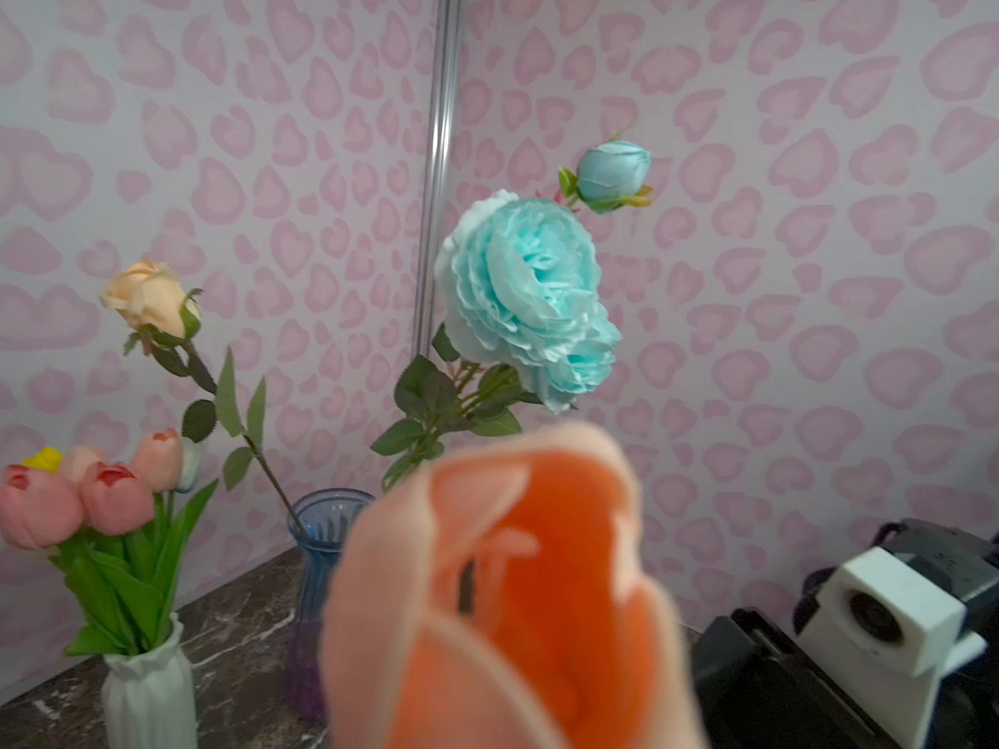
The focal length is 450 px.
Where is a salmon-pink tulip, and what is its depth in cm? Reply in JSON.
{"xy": [35, 503], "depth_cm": 24.3}
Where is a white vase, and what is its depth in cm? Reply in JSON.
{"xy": [147, 694], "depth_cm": 34.1}
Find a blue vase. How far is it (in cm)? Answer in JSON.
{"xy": [322, 517], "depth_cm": 48.9}
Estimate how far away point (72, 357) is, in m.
0.49
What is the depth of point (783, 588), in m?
0.68
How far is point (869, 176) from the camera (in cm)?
54.9
